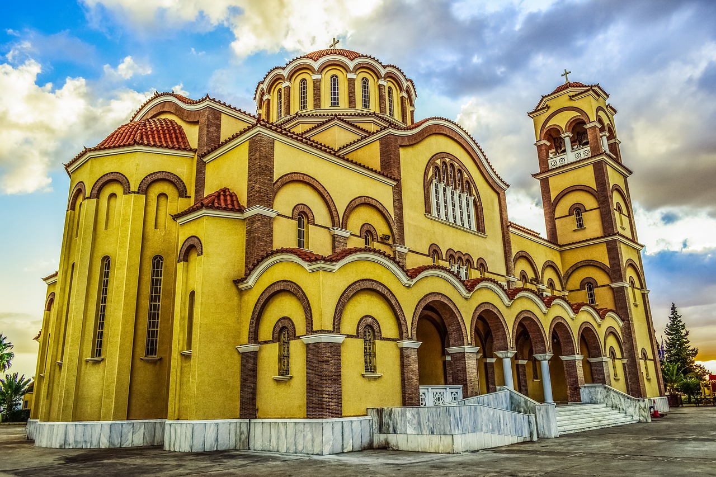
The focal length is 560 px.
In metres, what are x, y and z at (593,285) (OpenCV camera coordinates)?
(13.04, 2.60, 31.08)

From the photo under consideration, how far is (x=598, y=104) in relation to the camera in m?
33.1

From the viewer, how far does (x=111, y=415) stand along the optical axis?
16.6 meters

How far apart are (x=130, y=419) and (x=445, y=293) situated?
10.4m

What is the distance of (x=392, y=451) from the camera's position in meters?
13.9

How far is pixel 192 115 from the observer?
20812mm

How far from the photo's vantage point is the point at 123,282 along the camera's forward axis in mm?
17703

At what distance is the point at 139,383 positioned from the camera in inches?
679

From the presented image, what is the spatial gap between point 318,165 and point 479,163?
10236 mm

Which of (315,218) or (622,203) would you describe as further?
(622,203)

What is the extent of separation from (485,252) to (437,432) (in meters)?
13.4

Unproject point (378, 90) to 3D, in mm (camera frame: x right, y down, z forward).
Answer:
(1049, -7620, 28891)

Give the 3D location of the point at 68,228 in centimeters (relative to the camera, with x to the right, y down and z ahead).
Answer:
(-1012, -35, 1966)

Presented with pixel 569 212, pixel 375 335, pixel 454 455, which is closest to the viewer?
pixel 454 455

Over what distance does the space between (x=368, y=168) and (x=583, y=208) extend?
1706cm

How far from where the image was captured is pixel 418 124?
23375 millimetres

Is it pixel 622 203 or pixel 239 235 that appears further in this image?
pixel 622 203

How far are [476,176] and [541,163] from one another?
9.87 m

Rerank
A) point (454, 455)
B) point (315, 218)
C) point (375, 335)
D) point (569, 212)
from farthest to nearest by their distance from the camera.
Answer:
point (569, 212)
point (315, 218)
point (375, 335)
point (454, 455)

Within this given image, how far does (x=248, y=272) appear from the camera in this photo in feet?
53.2

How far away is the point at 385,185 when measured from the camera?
2148 centimetres

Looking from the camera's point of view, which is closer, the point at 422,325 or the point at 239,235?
the point at 239,235

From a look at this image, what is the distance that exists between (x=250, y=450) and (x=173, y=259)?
7.06 meters
